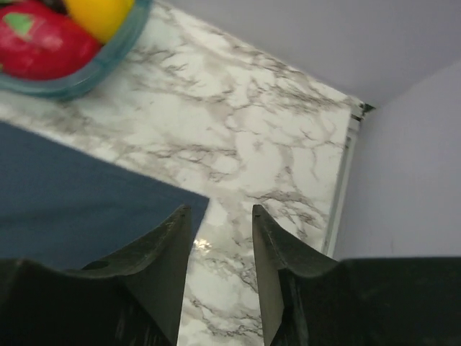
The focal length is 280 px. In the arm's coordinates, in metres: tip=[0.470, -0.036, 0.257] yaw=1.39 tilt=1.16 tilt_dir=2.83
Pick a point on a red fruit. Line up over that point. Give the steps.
Red fruit: at (44, 46)
Spot straight below the gripper: (177, 237)
Gap right in the image ≈ -0.153 m
Gap up in the image ≈ 0.188 m
Image right, in the arm's axes = (cos(yaw), sin(yaw)) = (cos(1.39), sin(1.39)) = (0.180, 0.984)
Image up, in the arm's axes = (-sin(yaw), cos(yaw)) = (-0.984, 0.180)
Move = gap right × image right + gap up × image up = -0.153 × (0.180, 0.984) + 0.188 × (-0.984, 0.180) = (-0.213, -0.117) m
New position = tip + move = (0.470, -0.036) + (-0.213, -0.117) = (0.257, -0.153) m
Length of the move = √((-0.213)² + (-0.117)²) = 0.243 m
Lined up to begin with (within 0.02 m)? 0.243 ≥ 0.02, so no
